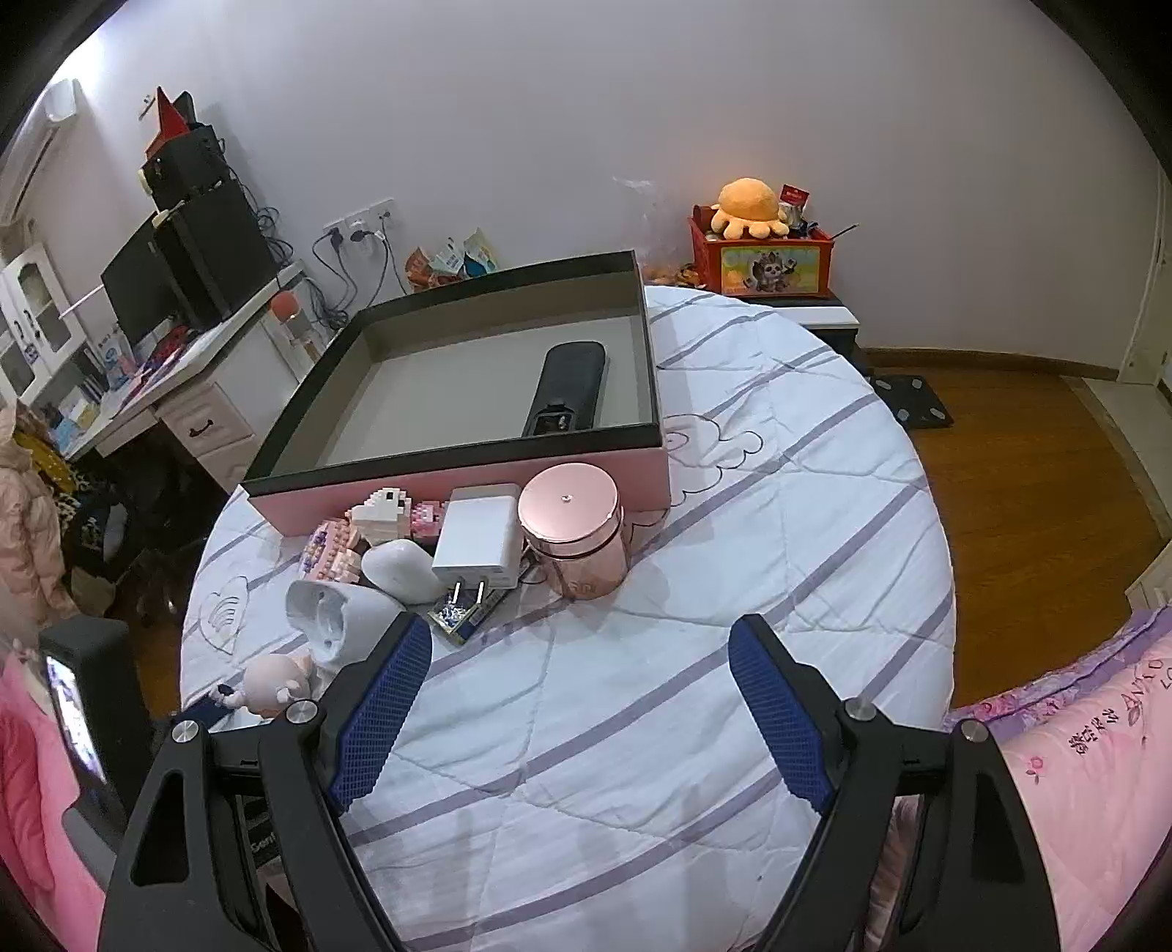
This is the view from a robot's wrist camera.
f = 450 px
From the image, estimate how long the rose-gold tin really is. I need it in cm. 6 cm.
Edge to edge, how wide is the rose-gold tin? I need it in cm. 4 cm.
Looking at this photo, is the shallow dark-rimmed box near (417, 398) or the rose-gold tin farther from where the picture was taken? The shallow dark-rimmed box.
